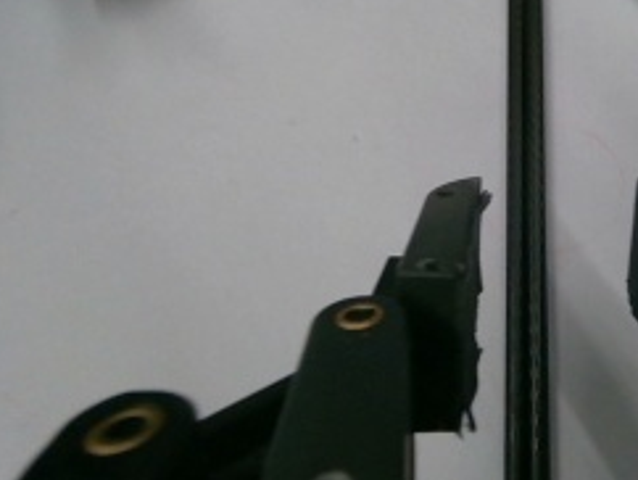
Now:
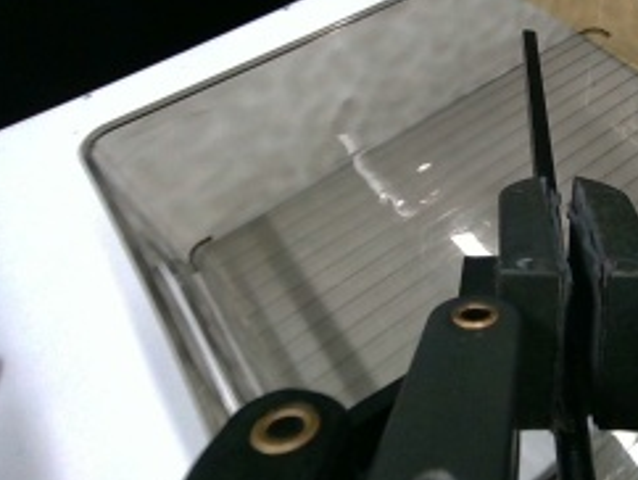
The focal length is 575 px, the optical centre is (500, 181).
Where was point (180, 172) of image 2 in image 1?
out of view
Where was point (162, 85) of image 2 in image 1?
out of view
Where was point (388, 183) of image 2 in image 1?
out of view
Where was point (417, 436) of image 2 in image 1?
on the gripper
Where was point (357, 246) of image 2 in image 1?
out of view
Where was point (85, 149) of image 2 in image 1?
out of view
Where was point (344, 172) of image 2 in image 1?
out of view
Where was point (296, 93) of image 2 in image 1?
out of view
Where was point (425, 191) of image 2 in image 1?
out of view
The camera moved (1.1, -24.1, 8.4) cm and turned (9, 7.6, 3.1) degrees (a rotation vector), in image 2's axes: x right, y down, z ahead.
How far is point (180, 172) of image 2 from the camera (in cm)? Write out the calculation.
In image 1: out of view, so can't triangulate
Estimated depth ≈ 23.0 cm
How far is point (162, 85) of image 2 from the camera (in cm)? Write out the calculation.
In image 1: out of view, so can't triangulate
Estimated depth ≈ 33.2 cm
